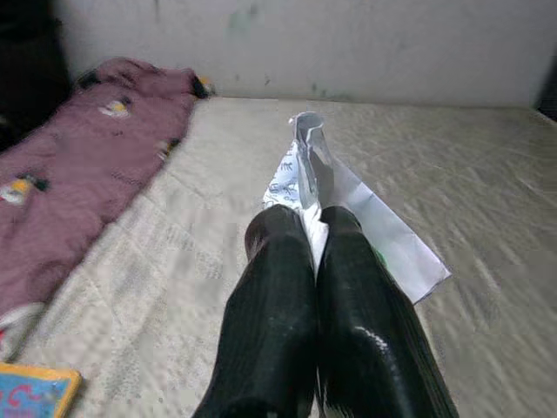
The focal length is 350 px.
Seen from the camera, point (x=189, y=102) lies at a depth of 121.2 centimetres.
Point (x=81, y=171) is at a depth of 83.1 centimetres.
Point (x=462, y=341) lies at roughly 50.6 centimetres from the camera.
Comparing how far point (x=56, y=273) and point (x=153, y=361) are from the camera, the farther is point (x=56, y=273).
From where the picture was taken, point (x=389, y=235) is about 11.8 centimetres away.
